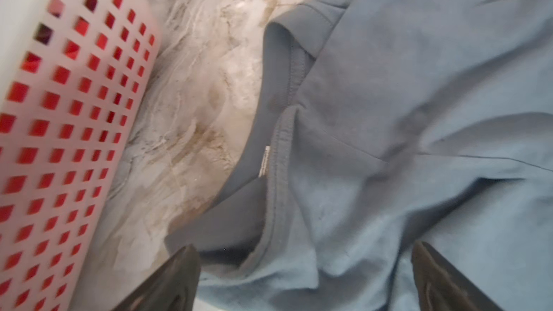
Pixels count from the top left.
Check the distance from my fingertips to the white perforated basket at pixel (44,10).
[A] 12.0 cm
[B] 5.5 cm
A
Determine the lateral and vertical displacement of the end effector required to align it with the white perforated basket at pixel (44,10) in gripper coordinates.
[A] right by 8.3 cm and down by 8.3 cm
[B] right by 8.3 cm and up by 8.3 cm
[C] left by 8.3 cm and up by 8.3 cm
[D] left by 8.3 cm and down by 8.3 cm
C
